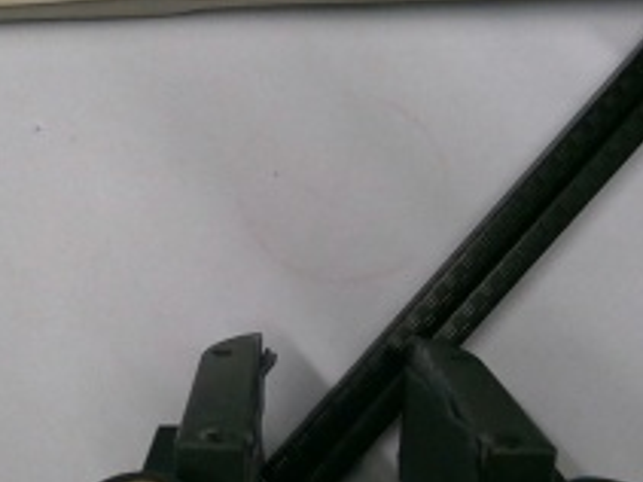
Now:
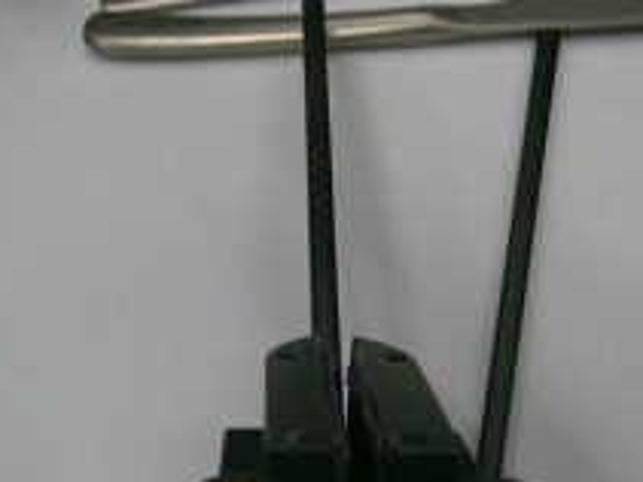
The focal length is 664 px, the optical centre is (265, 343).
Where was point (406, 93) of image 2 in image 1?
[122, 94]
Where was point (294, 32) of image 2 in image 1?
out of view
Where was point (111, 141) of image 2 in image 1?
out of view
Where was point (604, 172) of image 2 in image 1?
[371, 232]
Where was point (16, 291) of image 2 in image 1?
out of view
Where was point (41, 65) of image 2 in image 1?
out of view
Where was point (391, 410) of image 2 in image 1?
on the gripper
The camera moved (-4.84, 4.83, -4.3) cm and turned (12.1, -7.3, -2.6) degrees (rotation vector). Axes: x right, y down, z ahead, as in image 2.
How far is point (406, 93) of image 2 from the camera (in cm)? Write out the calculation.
In image 1: (122, 94)
Lens distortion: small
Corrected for the turn = (122, 94) rotated by (-12.1, 7.3, 2.6) degrees = (222, 243)
Disparity in x = 222 - 406 = -184 px
Pixels from centre = 222 - 265 = -43 px
Depth = (focal length × move right - pixels from centre × move ahead) / disparity = (664 × (-4.84) - (-43) × (-4.3)) / (-184) = (-3213.76 - 184.9) / (-184) = -3398.66 / (-184) = 18.5 cm
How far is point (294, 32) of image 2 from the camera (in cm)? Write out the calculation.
In image 1: out of view, so can't triangulate
Depth by eye ≈ 19.4 cm
